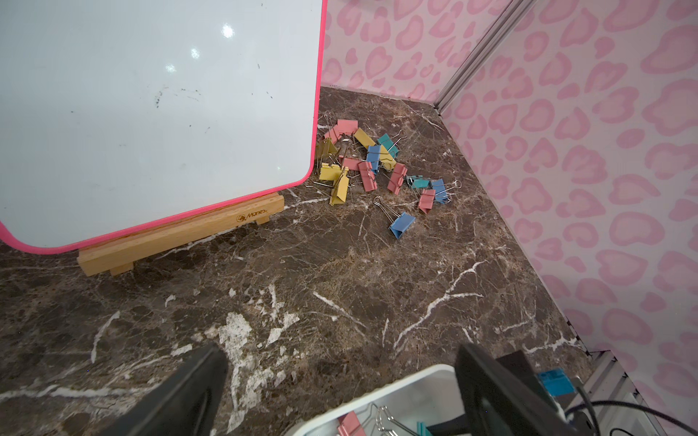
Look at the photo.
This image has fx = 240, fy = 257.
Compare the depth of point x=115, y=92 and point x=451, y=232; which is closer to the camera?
I'd say point x=115, y=92.

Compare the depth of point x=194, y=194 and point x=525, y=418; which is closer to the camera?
I'd say point x=525, y=418.

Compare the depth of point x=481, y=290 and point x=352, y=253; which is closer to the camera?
I'd say point x=352, y=253.

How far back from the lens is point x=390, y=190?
Maybe 19.0 inches.

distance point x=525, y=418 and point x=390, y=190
Somewhere around 17.0 inches.

